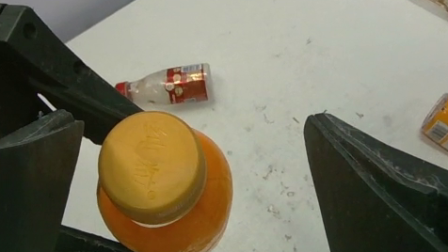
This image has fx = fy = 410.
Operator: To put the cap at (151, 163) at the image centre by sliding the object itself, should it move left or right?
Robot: Right
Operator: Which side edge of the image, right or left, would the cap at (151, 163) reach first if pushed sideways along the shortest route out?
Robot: Left
